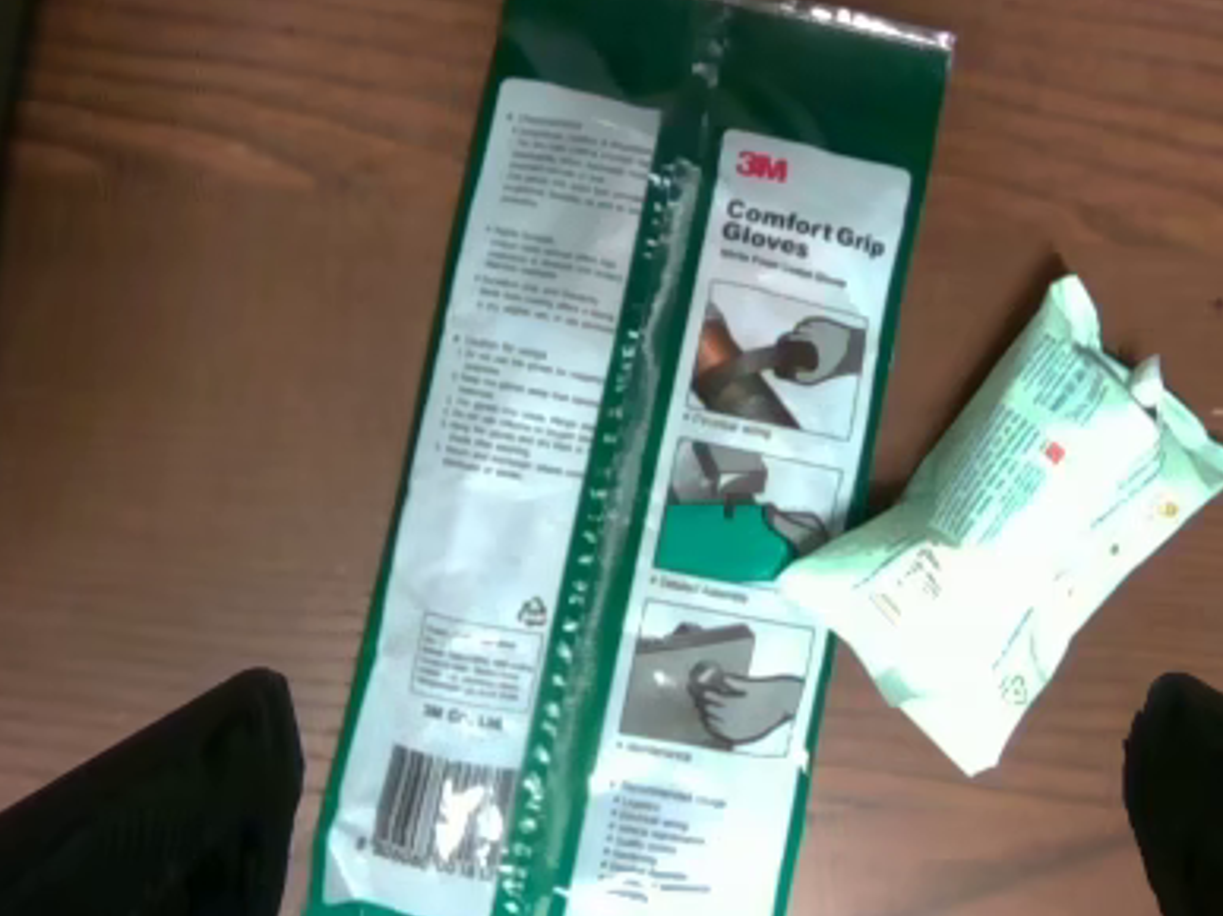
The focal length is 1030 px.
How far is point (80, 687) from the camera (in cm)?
28.6
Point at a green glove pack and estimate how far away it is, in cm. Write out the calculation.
Position in the image: (567, 788)
Edge pixels: (410, 439), (845, 523)
Apparent span = sqrt((845 - 410)^2 + (523 - 439)^2) = 443 px
Actual span: about 12.6 cm
Distance from the camera = focal length * actual span / apparent span = 1030 * 12.6 / 443 = 29.3 cm
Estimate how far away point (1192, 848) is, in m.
0.08
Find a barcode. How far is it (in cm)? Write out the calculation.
Position in the image: (440, 810)
Edge pixels: (382, 801), (502, 826)
Apparent span = sqrt((502 - 382)^2 + (826 - 801)^2) = 123 px
Actual span: about 3.3 cm
Distance from the camera = focal length * actual span / apparent span = 1030 * 3.3 / 123 = 27.6 cm
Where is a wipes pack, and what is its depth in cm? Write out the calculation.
Position in the image: (1072, 465)
Edge pixels: (876, 679), (1159, 381)
Apparent span = sqrt((1159 - 876)^2 + (679 - 381)^2) = 411 px
Actual span: about 12.2 cm
Distance from the camera = focal length * actual span / apparent span = 1030 * 12.2 / 411 = 30.6 cm
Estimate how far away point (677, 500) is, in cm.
29.3
